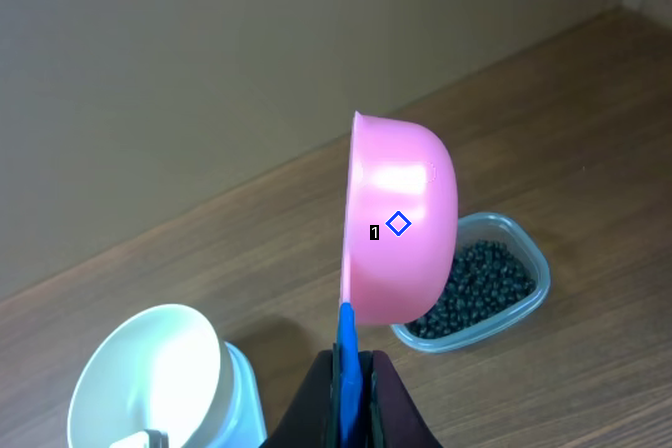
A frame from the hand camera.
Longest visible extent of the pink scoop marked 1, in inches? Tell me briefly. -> Best guess, 2.3 in.
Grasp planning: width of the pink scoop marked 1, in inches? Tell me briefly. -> I'd estimate 1.2 in.
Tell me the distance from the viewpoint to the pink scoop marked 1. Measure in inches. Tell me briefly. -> Depth: 4.2 in.
